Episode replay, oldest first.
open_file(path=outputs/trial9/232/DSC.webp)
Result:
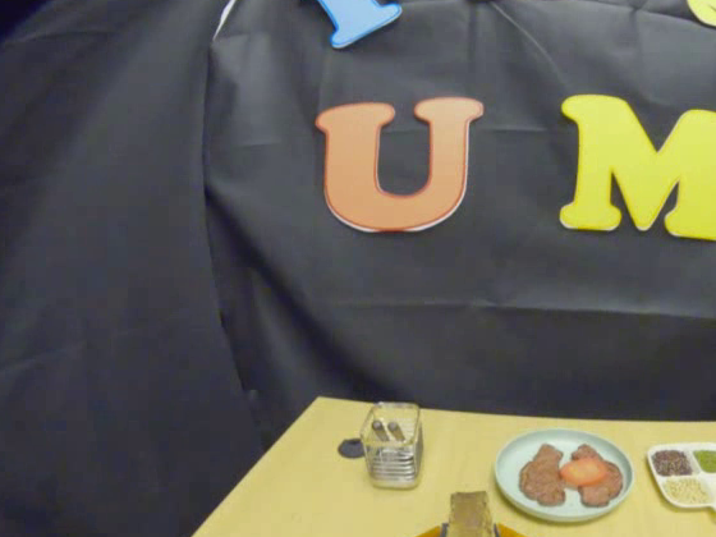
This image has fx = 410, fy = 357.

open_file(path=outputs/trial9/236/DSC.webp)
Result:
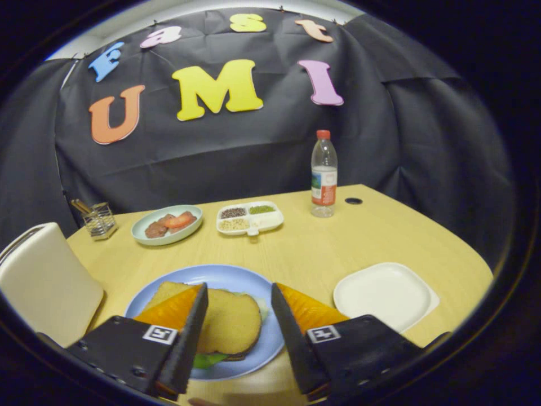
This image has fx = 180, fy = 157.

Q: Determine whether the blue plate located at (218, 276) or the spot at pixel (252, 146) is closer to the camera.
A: blue plate located at (218, 276)
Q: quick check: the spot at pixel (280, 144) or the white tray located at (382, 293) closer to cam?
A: white tray located at (382, 293)
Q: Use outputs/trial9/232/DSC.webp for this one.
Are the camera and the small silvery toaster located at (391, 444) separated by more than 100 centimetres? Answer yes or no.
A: No.
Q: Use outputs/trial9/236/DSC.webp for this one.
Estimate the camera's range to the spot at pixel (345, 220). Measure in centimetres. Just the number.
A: 41.8
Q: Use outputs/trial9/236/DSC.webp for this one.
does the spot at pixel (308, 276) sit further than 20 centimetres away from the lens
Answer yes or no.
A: Yes.
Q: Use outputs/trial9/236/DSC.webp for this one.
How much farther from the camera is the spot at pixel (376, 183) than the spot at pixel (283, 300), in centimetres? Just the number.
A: 72.0
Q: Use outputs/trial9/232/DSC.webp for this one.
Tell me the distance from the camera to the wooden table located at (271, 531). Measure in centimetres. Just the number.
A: 41.4
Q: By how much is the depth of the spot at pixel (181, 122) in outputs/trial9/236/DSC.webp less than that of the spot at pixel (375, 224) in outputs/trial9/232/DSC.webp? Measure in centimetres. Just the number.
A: 20.0
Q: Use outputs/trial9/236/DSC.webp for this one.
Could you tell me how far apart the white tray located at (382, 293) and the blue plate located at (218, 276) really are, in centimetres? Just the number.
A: 23.8
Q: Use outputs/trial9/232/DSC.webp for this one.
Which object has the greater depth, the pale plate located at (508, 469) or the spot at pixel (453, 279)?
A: spot at pixel (453, 279)
